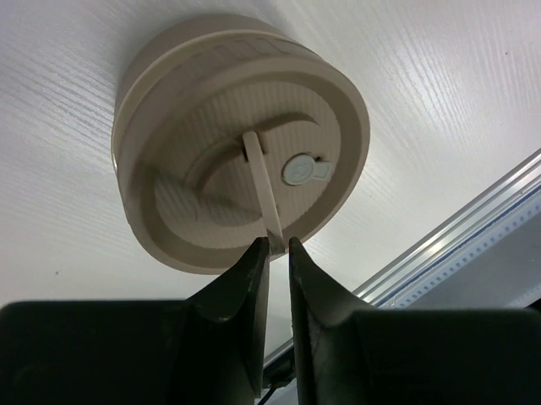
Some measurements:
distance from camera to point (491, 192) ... 36.5 cm.
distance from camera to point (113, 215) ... 21.0 cm.
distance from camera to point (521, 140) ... 31.7 cm.
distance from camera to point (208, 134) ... 12.0 cm.
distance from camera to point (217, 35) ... 13.0 cm.
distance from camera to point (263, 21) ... 16.3 cm.
